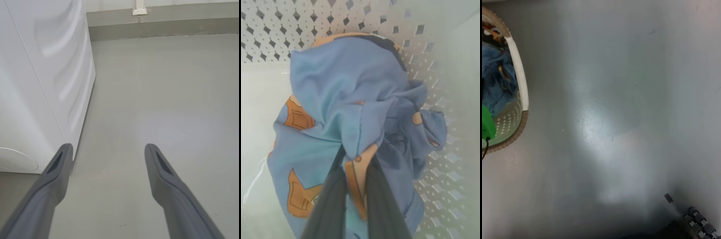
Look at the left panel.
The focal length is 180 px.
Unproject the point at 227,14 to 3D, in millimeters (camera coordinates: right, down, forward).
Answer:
(482, -471, 834)

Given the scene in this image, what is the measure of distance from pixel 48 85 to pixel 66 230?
26.8cm

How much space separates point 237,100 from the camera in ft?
1.774

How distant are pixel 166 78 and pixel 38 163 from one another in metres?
0.500

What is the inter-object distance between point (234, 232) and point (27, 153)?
0.387m

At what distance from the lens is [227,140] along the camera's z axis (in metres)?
0.444

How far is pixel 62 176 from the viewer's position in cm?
7.7

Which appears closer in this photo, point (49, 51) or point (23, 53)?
point (23, 53)

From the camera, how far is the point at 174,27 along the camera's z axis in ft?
2.772

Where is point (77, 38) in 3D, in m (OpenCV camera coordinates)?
(-0.107, -0.203, 0.445)

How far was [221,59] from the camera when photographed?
2.322 feet

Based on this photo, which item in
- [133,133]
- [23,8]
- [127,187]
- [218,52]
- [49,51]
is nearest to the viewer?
[23,8]

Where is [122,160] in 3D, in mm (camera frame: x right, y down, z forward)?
(5, 97, 425)

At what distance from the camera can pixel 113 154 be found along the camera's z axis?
0.439m

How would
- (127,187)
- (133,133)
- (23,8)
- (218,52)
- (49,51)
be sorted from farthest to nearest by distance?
(218,52), (133,133), (127,187), (49,51), (23,8)

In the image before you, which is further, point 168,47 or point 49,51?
point 168,47

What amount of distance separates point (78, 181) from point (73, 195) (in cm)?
3.2

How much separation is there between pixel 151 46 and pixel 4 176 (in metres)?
0.766

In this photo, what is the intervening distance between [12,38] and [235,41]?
89.7cm

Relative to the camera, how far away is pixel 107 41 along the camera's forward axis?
918 millimetres

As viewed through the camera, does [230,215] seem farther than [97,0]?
No

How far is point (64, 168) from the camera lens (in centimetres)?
8.0

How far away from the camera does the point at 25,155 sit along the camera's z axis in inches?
12.96
